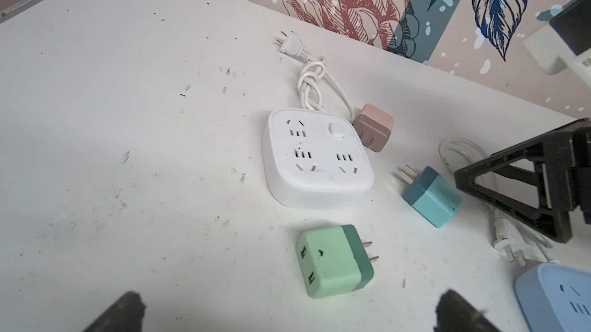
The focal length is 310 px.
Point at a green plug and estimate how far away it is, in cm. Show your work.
Position in the image: (332, 266)
Endpoints: (300, 268), (366, 251)
Span in pixels = √((366 − 300)² + (268 − 251)²) = 68 px
Actual span ≈ 5.1 cm
Depth = focal length × actual span / span in pixels = 310 × 5.1 / 68 = 23.2 cm
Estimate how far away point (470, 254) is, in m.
0.296
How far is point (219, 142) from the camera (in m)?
0.299
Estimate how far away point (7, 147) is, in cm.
23.4
